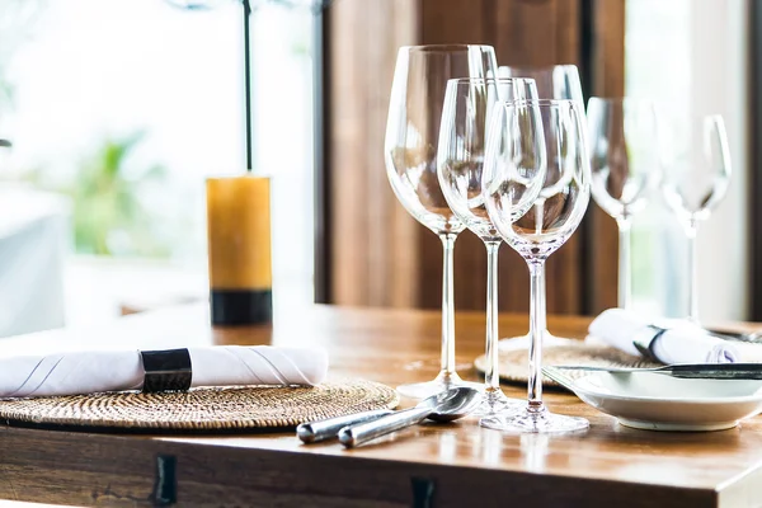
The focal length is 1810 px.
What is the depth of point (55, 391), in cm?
127.1
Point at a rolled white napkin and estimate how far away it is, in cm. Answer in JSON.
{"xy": [664, 343], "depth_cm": 140.6}
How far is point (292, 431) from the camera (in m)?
1.187
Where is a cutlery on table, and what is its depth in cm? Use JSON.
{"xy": [414, 415], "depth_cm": 118.6}
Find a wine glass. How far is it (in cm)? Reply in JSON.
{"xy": [422, 164], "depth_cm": 131.8}
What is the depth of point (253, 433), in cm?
117.9
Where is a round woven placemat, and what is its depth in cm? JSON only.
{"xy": [560, 358], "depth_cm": 146.9}
